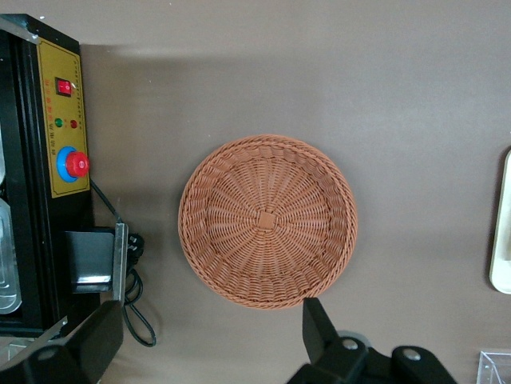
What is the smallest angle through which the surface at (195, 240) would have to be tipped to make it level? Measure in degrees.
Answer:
58 deg
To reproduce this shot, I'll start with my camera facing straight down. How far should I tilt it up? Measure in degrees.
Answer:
9 deg
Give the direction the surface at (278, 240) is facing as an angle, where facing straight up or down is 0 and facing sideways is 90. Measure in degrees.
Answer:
3 deg
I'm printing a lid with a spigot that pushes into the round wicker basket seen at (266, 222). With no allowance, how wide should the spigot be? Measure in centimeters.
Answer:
27.5cm
